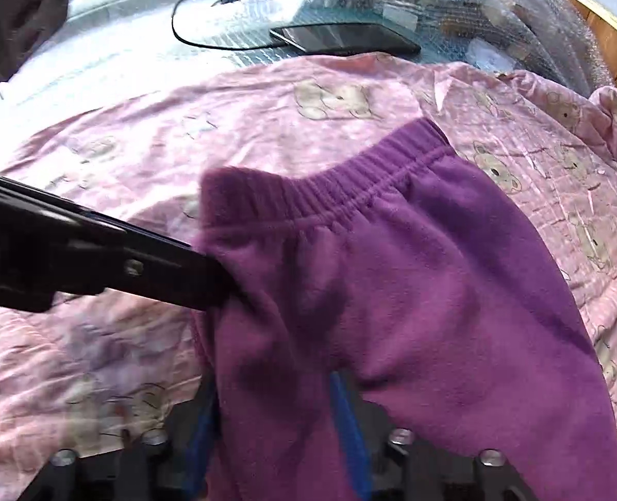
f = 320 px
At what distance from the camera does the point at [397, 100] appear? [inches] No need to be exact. 10 in.
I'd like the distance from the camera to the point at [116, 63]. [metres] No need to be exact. 0.29 m.
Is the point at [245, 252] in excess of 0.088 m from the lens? Yes.
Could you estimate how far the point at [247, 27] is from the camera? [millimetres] 346 mm.
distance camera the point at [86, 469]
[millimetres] 52 mm.
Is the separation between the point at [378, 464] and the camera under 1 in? No.
